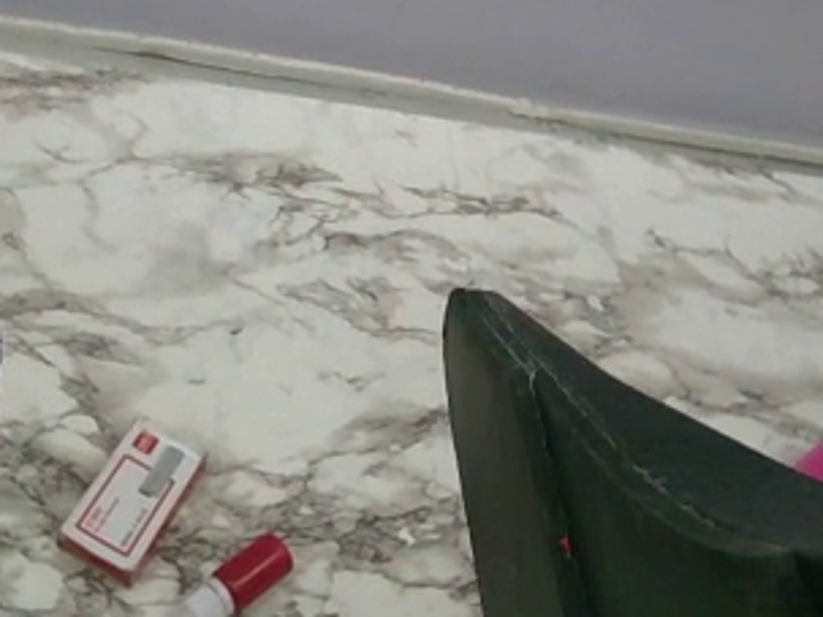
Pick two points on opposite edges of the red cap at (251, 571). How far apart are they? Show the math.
Physical size ≈ 3.2 cm
Edges: (229, 589), (287, 545)
Size in pixels = √((287 − 229)² + (589 − 545)²) = 73 px
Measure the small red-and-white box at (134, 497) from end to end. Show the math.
Physical size ≈ 6.5 cm
Edges: (91, 562), (171, 442)
Size in pixels = √((171 − 91)² + (562 − 442)²) = 144 px
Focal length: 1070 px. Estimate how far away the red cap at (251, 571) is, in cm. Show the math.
Distance from the camera = focal length × physical size ÷ size in pixels = 1070 × 3.2 ÷ 73 = 46.9 cm
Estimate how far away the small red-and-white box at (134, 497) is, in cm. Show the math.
Distance from the camera = focal length × physical size ÷ size in pixels = 1070 × 6.5 ÷ 144 = 48.3 cm
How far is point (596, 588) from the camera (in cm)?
8.5
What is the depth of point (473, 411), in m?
0.13
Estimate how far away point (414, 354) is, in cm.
57.5
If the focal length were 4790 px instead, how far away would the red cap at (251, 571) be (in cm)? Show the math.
Distance from the camera = focal length × physical size ÷ size in pixels = 4790 × 3.2 ÷ 73 = 210.0 cm
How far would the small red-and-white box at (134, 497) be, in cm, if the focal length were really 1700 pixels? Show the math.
Distance from the camera = focal length × physical size ÷ size in pixels = 1700 × 6.5 ÷ 144 = 76.7 cm
